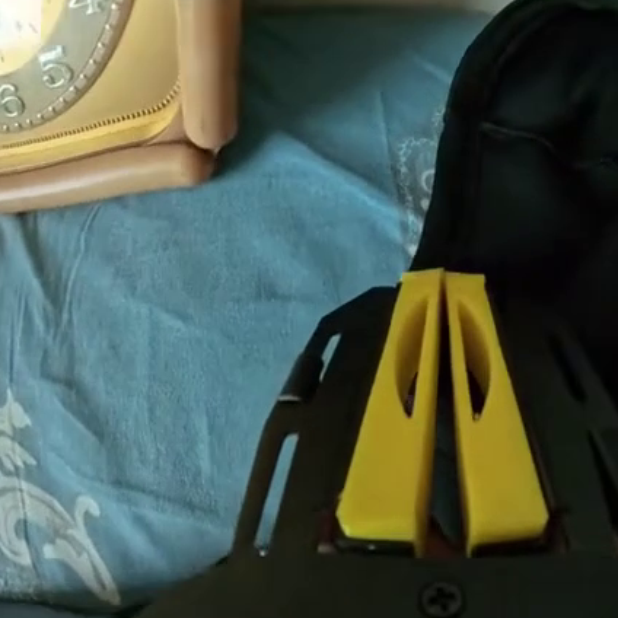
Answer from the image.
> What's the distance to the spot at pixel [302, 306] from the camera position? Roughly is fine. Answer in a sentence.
It's 29 centimeters away.
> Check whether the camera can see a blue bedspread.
Yes
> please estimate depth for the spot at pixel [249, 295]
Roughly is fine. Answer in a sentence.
That's 30 centimeters.
